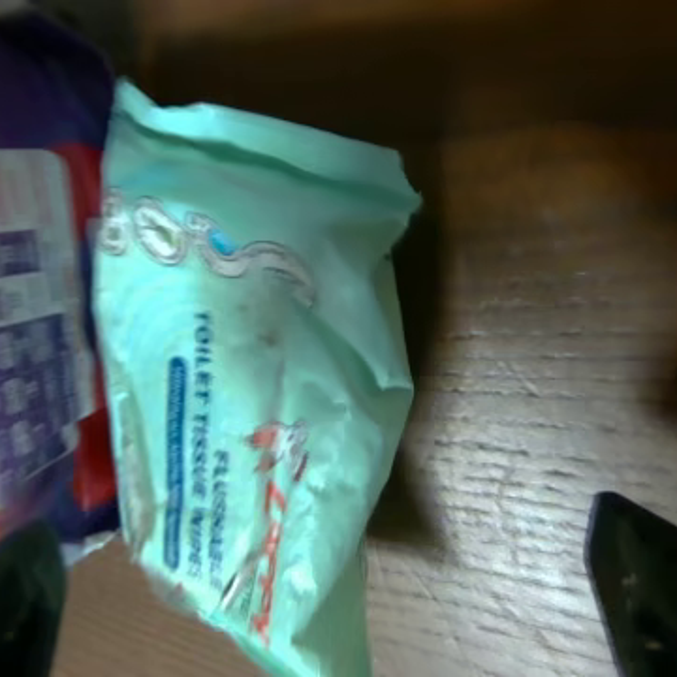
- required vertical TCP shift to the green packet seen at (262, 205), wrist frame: 4.7 cm up.
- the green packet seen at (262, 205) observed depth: 10.7 cm.
